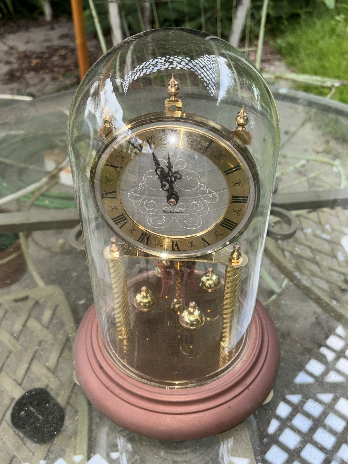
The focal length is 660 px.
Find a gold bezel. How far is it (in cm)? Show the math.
Pixel: (198, 128)
Endpoints: (150, 253), (204, 118)
Apparent span = √((204 − 150)² + (253 − 118)²) = 145 px
True span ≈ 9.7 cm
Depth = focal length × true span ÷ apparent span = 660 × 9.7 ÷ 145 = 44.2 cm
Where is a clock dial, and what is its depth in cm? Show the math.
Pixel: (175, 190)
Endpoints: (92, 178), (257, 199)
Apparent span = √((257 − 92)² + (199 − 178)²) = 166 px
True span ≈ 11.5 cm
Depth = focal length × true span ÷ apparent span = 660 × 11.5 ÷ 166 = 45.7 cm
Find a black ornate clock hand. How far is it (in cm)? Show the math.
Pixel: (167, 179)
Endpoints: (152, 150), (175, 204)
Apparent span = √((175 − 152)² + (204 − 150)²) = 59 px
True span ≈ 4.0 cm
Depth = focal length × true span ÷ apparent span = 660 × 4.0 ÷ 59 = 44.7 cm
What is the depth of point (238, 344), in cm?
55.3
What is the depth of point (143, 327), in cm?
55.6
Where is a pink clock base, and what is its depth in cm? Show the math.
Pixel: (180, 402)
Endpoints: (84, 389), (272, 385)
Apparent span = √((272 − 84)² + (389 − 385)²) = 188 px
True span ≈ 14.8 cm
Depth = focal length × true span ÷ apparent span = 660 × 14.8 ÷ 188 = 52.0 cm
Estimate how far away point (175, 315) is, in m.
0.561
